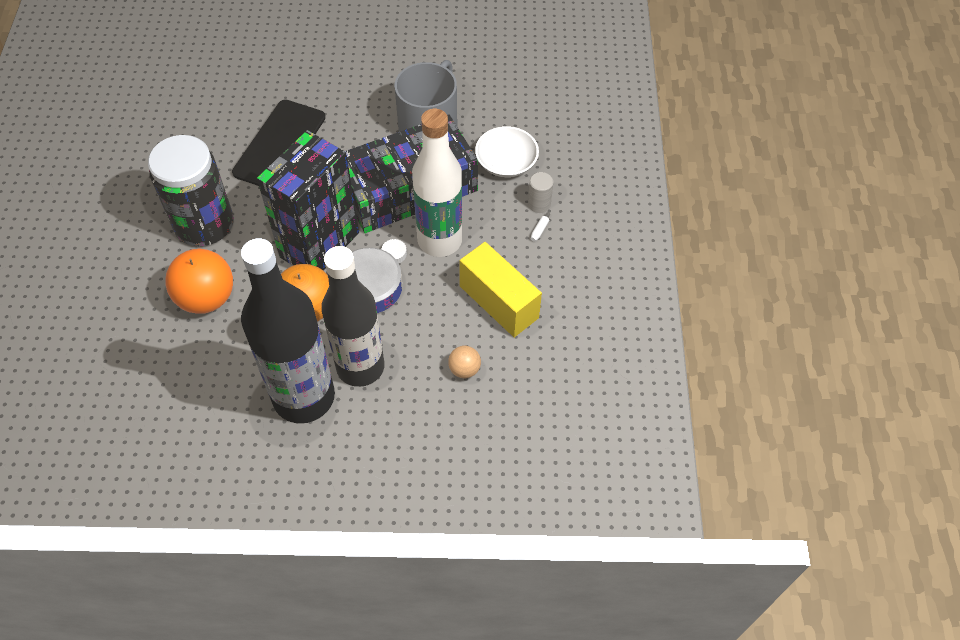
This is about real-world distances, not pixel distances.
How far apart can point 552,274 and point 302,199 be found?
1.120 feet

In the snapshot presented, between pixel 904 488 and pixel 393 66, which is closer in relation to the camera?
pixel 393 66

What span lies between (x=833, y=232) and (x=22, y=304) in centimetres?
185.3

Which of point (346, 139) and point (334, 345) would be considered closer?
point (334, 345)

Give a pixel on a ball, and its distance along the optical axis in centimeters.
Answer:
(464, 361), 116.4 centimeters

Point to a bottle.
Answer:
[437, 189]

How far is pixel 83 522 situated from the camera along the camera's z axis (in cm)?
109.6

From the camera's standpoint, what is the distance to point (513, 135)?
4.520 feet

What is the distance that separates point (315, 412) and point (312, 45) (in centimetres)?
63.0

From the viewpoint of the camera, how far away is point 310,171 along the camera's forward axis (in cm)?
114.9

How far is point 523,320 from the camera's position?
47.49 inches

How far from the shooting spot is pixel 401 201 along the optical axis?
4.216ft

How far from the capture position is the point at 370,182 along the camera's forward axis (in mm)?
1266

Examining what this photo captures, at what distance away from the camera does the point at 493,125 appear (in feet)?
4.618

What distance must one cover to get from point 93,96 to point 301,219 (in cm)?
49.3

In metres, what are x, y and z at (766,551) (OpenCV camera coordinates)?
(0.229, 0.185, 0.780)

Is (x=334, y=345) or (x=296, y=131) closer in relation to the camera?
(x=334, y=345)

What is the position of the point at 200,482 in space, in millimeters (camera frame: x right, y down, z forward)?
(-321, 187, 1121)

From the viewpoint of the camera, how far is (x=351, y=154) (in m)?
1.291
